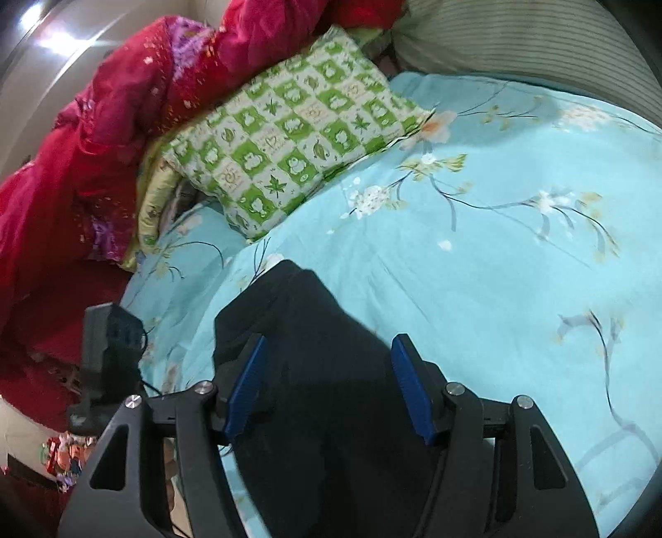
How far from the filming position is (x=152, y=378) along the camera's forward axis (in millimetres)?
279

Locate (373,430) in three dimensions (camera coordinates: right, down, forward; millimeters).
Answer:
(28, 98, 135)

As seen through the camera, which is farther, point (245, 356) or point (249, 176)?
point (249, 176)

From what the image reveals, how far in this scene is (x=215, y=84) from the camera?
0.848 ft

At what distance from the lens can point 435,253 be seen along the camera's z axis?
0.189 metres

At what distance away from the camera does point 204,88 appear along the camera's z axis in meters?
0.257

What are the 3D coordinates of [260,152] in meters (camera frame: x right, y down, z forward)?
(-0.086, -0.149, 0.283)

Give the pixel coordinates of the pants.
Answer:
[322, 306]

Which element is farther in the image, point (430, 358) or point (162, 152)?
point (162, 152)

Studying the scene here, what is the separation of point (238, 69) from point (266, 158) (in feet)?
0.505

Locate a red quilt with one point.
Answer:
[104,124]

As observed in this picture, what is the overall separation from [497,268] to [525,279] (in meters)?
0.023

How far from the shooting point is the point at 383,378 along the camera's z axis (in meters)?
0.153

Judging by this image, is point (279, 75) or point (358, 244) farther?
point (279, 75)

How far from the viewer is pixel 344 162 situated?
0.304 metres

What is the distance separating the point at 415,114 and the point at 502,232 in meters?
0.243

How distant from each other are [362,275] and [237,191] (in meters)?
0.192

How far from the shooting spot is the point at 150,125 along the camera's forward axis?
269 mm

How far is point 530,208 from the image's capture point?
155 millimetres
